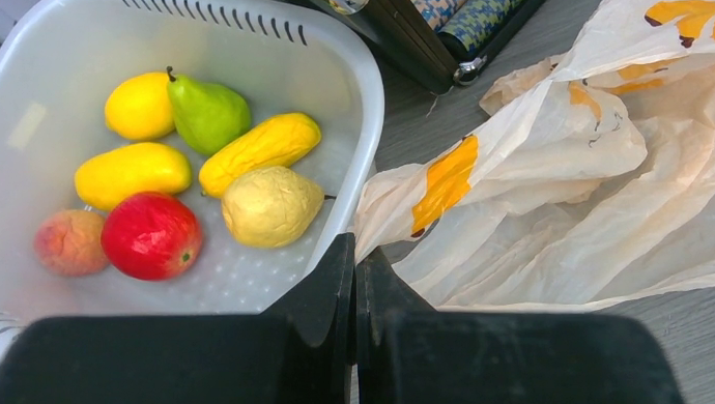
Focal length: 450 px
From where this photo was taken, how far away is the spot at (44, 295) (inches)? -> 15.7in
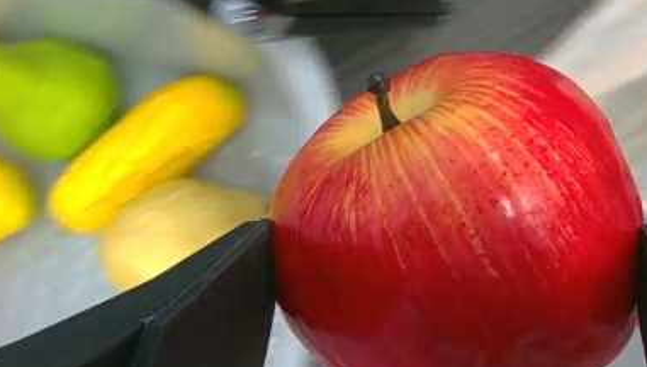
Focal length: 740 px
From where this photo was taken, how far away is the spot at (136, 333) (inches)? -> 3.7in
